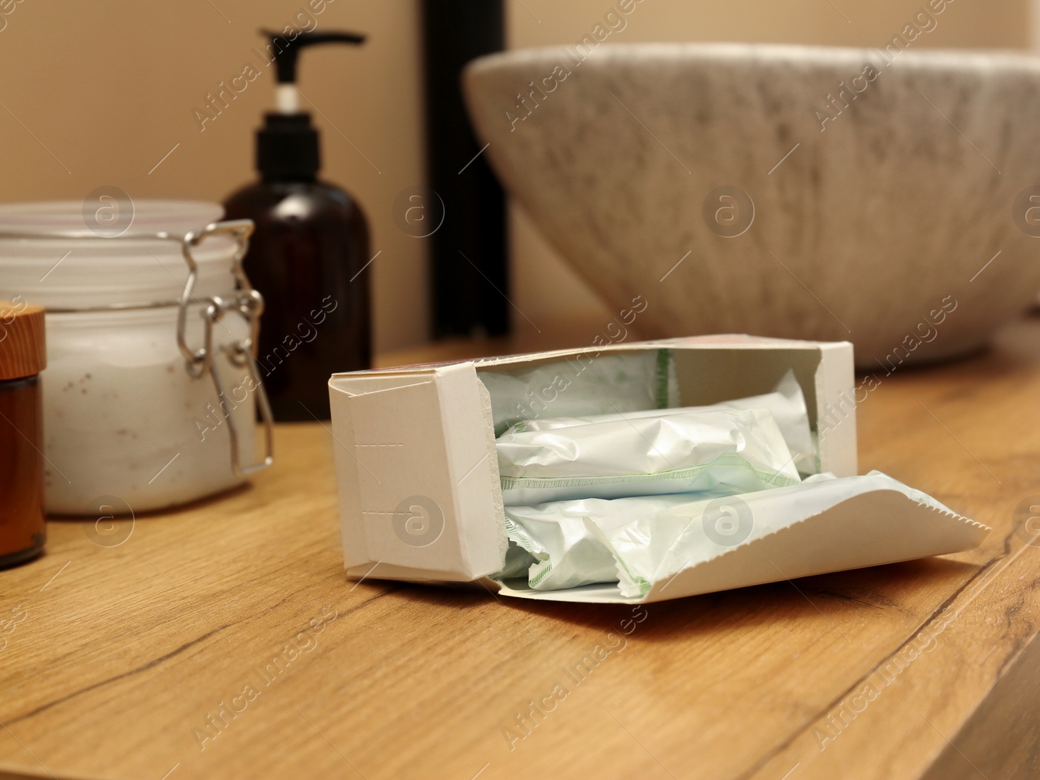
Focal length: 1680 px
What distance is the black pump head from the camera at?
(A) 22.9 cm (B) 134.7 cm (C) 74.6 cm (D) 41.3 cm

C

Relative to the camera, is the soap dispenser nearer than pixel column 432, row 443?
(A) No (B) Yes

A

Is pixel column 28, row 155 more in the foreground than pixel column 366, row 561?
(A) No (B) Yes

A

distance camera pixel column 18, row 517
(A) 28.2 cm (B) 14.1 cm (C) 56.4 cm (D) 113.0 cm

C

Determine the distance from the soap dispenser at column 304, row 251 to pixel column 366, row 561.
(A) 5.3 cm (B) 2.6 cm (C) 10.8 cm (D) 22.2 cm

D

